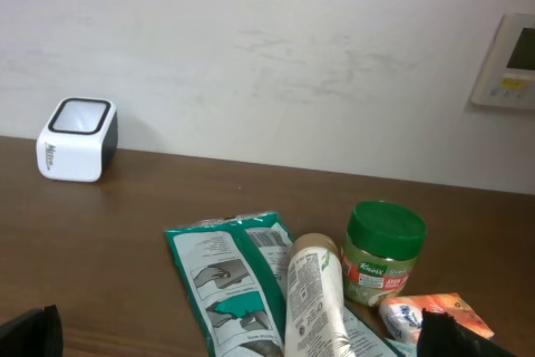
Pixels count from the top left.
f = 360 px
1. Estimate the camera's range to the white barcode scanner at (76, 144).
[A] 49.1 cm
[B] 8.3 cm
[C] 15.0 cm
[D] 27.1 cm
[A] 49.1 cm
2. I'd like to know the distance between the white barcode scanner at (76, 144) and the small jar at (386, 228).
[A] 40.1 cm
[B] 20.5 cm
[A] 40.1 cm
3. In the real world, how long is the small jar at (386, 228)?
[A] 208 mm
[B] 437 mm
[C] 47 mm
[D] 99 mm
[D] 99 mm
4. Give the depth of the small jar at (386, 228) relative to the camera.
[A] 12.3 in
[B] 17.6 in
[A] 12.3 in
